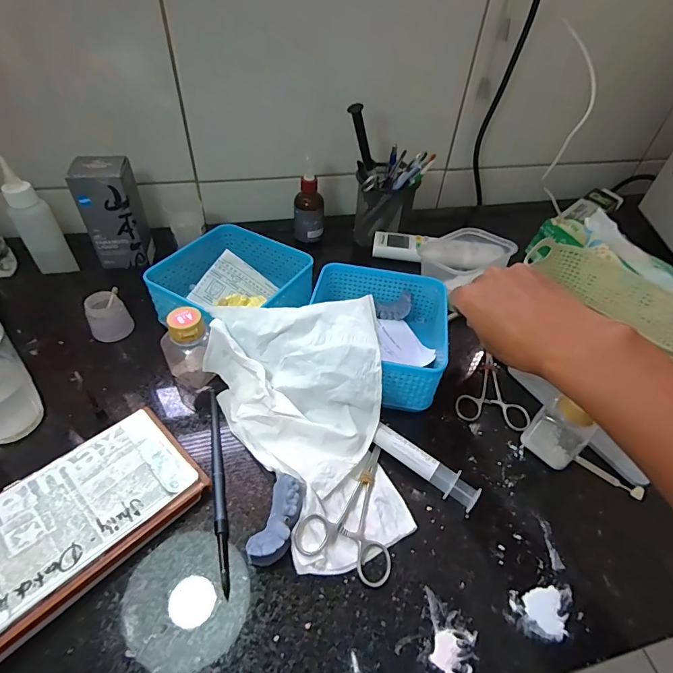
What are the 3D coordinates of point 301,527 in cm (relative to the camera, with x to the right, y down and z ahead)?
(-2.6, 13.9, 29.4)

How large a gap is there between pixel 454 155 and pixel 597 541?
0.579 meters

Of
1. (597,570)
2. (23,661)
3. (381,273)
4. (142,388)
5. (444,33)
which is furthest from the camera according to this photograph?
(444,33)

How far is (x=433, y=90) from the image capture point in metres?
0.601

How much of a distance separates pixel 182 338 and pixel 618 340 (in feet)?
1.061

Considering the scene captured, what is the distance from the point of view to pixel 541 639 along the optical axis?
0.261 m

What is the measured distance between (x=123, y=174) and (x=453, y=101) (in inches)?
18.87

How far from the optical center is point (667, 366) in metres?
0.226

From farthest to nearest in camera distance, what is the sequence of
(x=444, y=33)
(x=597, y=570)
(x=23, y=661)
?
(x=444, y=33) > (x=597, y=570) > (x=23, y=661)

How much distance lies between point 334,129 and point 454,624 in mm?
633

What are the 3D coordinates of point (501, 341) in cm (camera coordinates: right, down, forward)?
(12.2, 0.4, 29.8)

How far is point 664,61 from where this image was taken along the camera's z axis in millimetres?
641

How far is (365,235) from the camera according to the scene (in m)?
0.607

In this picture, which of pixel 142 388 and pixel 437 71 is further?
pixel 437 71

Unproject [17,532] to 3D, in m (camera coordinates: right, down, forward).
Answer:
(-0.212, 0.130, 0.267)

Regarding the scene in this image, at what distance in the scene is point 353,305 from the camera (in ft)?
1.150

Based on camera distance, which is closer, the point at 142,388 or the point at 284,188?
the point at 142,388

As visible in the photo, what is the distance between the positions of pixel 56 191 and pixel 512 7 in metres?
0.708

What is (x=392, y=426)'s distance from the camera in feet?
1.190

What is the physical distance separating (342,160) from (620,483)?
563 mm

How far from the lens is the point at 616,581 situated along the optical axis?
11.40 inches

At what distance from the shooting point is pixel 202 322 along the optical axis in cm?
35.6
